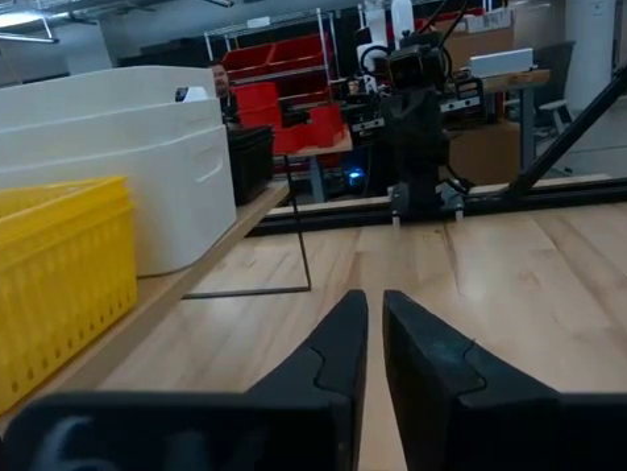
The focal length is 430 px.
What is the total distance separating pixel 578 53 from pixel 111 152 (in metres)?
4.251

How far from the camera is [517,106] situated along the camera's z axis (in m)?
2.573

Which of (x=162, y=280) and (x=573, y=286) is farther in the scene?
(x=573, y=286)

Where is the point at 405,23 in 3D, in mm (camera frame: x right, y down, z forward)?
(478, -1104, 2187)

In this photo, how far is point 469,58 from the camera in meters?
2.444

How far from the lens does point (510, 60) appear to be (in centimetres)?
216.6

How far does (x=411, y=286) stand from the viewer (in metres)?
0.524

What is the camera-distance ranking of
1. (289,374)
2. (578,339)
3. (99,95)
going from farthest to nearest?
(578,339) → (99,95) → (289,374)

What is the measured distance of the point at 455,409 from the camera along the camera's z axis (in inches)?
2.32

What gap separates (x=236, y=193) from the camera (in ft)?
1.413

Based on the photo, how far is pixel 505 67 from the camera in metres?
2.181

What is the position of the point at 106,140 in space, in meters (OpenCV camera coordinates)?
(-0.124, -0.057, 0.263)

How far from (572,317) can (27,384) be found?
43.4 centimetres

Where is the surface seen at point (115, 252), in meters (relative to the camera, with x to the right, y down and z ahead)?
(-0.104, 0.009, 0.232)

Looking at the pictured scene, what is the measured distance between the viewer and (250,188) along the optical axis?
1.438 ft

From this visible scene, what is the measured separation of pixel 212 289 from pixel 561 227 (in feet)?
1.718

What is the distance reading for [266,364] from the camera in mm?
421

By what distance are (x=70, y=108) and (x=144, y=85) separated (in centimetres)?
4.5

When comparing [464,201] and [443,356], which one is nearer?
[443,356]

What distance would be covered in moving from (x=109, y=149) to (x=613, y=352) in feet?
1.364

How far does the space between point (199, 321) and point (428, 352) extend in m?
0.498

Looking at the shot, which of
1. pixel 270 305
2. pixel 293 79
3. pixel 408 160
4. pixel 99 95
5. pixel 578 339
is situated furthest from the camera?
pixel 293 79

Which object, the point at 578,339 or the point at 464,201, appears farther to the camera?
the point at 464,201
